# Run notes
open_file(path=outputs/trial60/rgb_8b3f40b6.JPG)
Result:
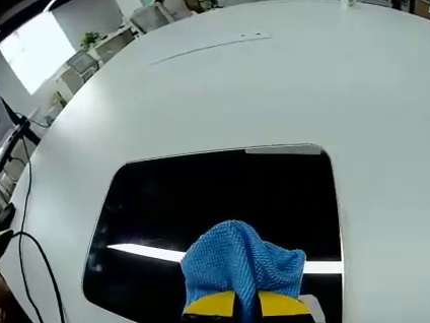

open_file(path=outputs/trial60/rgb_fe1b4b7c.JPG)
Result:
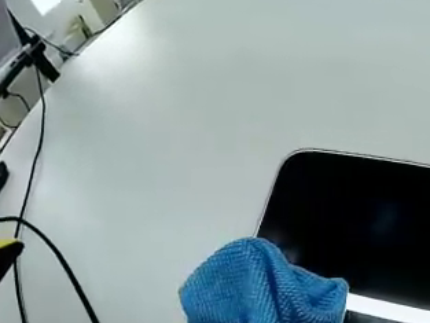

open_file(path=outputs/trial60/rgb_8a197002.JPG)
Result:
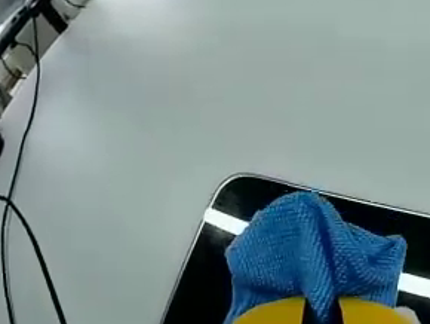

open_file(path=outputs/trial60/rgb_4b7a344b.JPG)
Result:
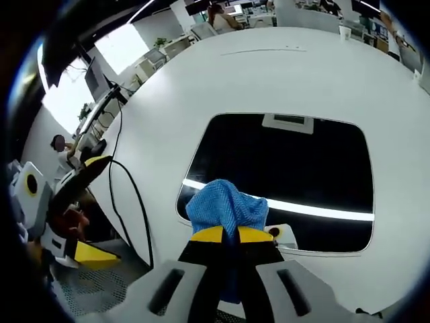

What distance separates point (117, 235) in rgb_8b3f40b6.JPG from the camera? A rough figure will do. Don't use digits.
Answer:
Eighteen centimetres
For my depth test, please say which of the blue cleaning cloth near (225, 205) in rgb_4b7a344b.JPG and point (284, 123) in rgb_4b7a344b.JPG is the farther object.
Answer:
Point (284, 123) in rgb_4b7a344b.JPG
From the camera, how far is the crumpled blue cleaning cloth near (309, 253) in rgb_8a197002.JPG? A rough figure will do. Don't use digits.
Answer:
Eleven centimetres
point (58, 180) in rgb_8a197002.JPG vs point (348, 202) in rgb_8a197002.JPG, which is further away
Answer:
Point (58, 180) in rgb_8a197002.JPG
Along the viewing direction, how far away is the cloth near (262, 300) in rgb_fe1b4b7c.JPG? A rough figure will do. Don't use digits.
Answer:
Ten centimetres
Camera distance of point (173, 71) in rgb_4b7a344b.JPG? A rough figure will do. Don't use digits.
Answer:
Fifty-one centimetres
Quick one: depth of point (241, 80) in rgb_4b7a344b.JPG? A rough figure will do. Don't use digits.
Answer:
Twenty-seven centimetres
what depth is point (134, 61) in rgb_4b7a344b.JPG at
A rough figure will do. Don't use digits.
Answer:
Two hundred eighty-two centimetres
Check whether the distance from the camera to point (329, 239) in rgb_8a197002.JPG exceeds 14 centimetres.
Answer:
No
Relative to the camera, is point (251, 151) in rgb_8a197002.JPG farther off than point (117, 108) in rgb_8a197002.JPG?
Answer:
No
